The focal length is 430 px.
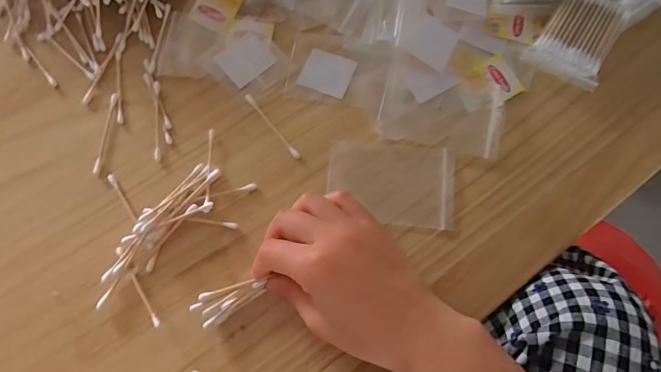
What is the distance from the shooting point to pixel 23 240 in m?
0.311

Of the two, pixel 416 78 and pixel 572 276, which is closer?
pixel 572 276

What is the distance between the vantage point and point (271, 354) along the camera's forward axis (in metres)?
0.296

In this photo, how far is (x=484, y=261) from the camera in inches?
12.63

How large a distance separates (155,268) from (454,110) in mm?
266

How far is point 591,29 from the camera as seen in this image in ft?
1.227

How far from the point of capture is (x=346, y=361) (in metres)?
0.294

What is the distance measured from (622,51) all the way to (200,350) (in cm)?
43.8

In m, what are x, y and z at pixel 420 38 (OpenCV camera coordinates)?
(0.078, -0.128, 0.371)

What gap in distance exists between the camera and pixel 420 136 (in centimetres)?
35.2

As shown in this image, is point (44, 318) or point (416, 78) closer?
point (44, 318)

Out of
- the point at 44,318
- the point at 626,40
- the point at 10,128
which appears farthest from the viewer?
the point at 626,40

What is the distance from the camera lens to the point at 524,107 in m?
0.362

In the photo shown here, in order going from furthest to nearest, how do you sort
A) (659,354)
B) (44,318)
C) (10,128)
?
1. (10,128)
2. (44,318)
3. (659,354)

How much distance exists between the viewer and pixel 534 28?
38.8 cm

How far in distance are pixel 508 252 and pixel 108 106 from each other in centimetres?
33.4

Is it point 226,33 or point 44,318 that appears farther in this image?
point 226,33

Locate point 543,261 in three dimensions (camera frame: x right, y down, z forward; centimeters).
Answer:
(16.0, 5.7, 32.1)

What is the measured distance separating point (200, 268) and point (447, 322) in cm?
17.6

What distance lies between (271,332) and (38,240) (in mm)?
184

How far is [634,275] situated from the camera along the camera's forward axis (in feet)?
1.803

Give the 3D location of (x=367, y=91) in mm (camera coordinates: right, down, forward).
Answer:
(31, -80, 360)

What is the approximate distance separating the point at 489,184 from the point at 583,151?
88 mm
